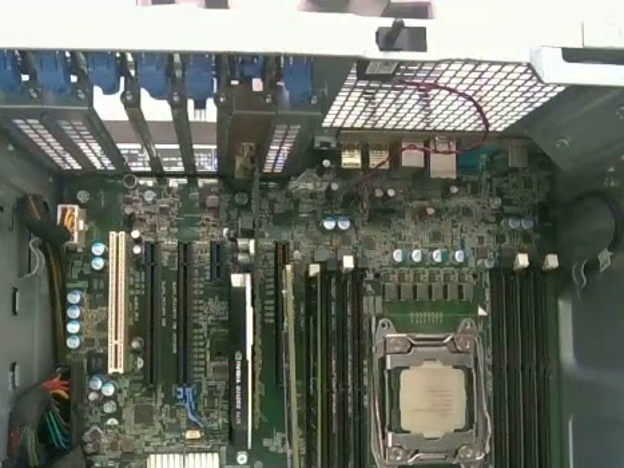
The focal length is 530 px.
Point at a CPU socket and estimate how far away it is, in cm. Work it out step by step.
Pixel: (428, 393)
Opposite edges: (430, 334), (430, 463)
Size in the image = 463 - 334 = 129 px
Physical size ≈ 8.2 cm
Distance = focal length × physical size / size in the image = 530 × 8.2 / 129 = 33.7 cm
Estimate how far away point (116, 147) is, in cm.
28.5
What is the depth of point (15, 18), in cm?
18.5
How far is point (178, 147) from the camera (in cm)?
28.7
